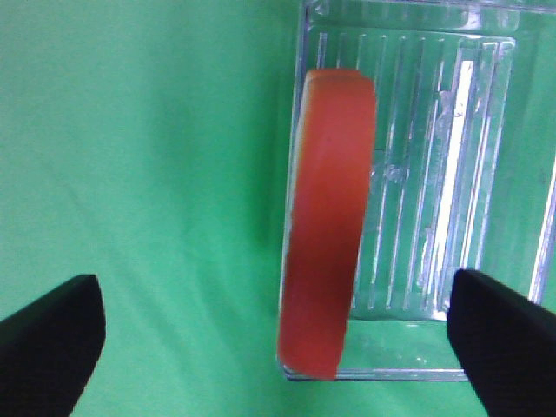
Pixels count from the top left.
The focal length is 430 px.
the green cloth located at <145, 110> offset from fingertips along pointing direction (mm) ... 133
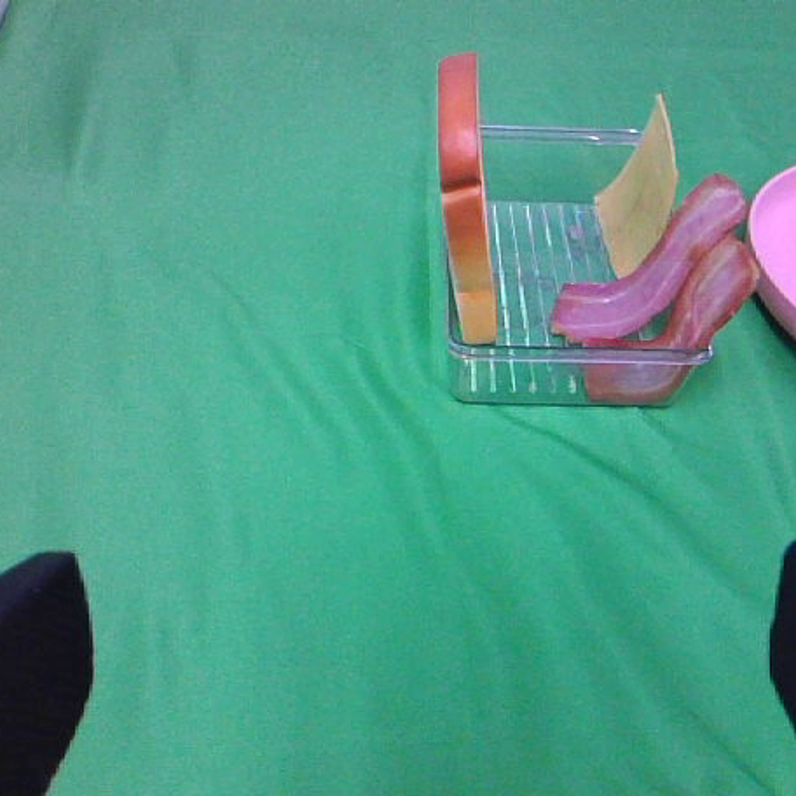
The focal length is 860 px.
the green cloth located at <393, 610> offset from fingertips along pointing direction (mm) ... 221
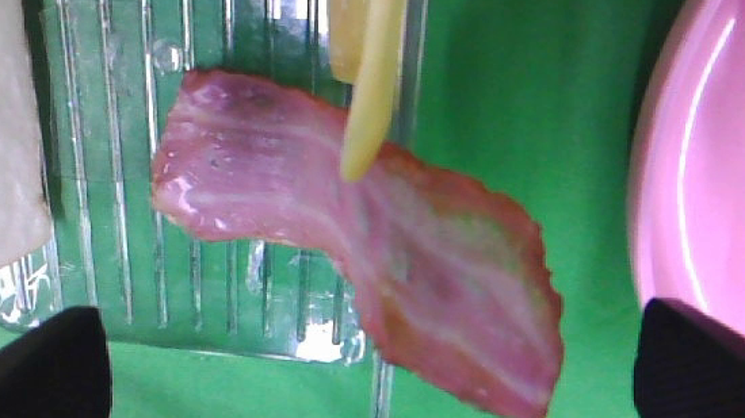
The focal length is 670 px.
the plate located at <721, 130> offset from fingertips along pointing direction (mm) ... 59
